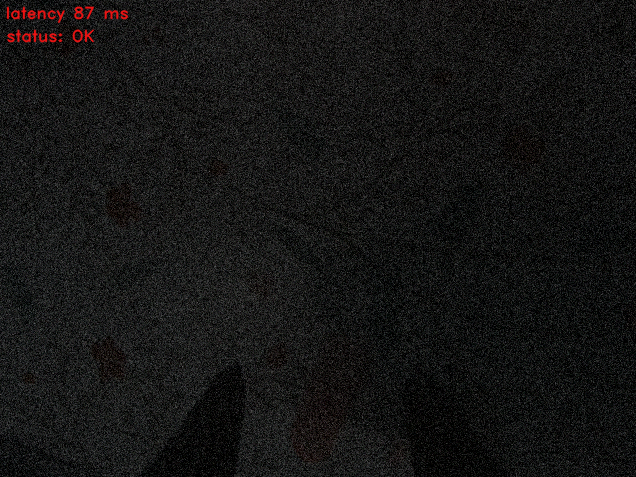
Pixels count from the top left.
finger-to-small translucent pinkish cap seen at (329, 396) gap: 34 mm
